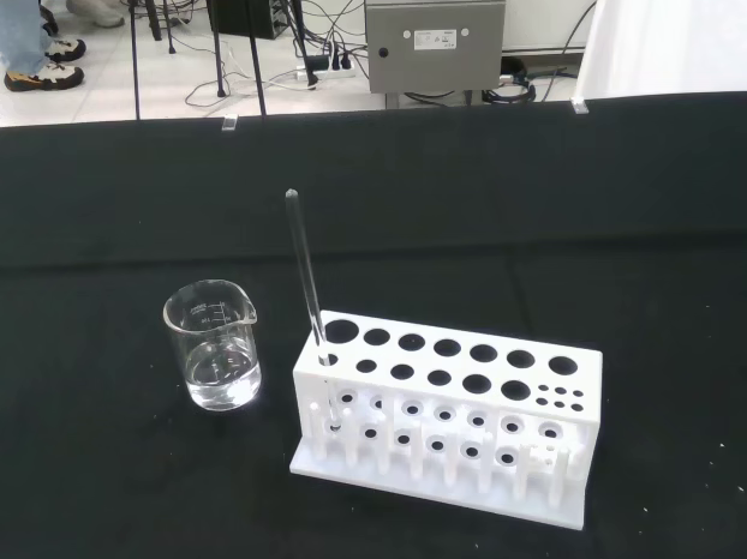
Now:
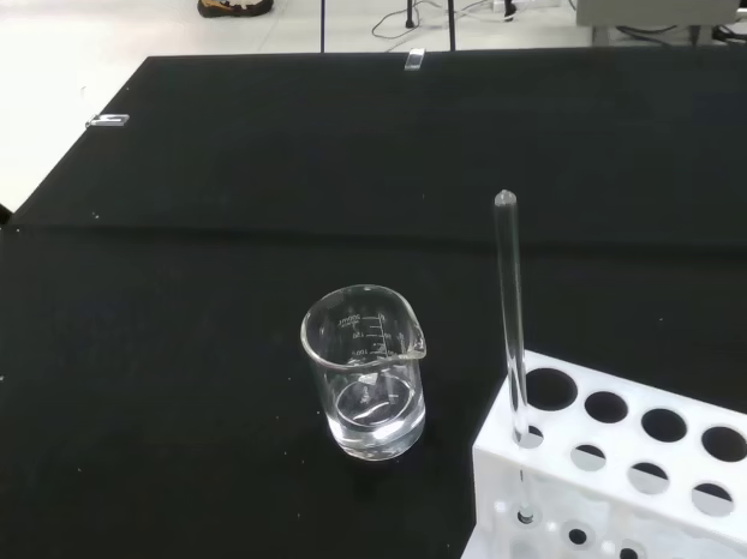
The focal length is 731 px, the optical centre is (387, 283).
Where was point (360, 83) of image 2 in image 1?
[186, 143]
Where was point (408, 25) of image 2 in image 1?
[220, 95]
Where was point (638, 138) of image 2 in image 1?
[404, 175]
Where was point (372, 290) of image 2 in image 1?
[214, 283]
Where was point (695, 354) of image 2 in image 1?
[445, 315]
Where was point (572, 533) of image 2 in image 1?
[367, 432]
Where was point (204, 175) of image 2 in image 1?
[56, 223]
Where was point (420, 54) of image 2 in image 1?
[234, 118]
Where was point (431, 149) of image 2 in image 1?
[250, 191]
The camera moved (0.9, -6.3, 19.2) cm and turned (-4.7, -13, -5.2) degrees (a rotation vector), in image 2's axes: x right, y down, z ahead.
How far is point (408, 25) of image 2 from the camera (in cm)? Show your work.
In image 1: (220, 95)
Lens distortion: small
Corrected for the turn = (220, 95) rotated by (4.7, 13, 5.2) degrees = (407, 28)
Parallax in y = 28 - 25 = 3 px, too small to triangulate
Depth ≈ 250.2 cm
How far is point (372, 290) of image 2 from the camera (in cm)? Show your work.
In image 1: (214, 283)
Lens distortion: small
Corrected for the turn = (214, 283) rotated by (4.7, 13, 5.2) degrees = (386, 216)
Parallax in y = 216 - 290 = -74 px
Pixels from centre = 216 - 283 = -67 px
Depth = (focal length · move down - pixels from centre · move ahead) / parallax = (731 · (-6.3) - (-67) · 19.2) / (-74) = (-4605.3 - (-1286.4)) / (-74) = -3318.9 / (-74) = 44.9 cm
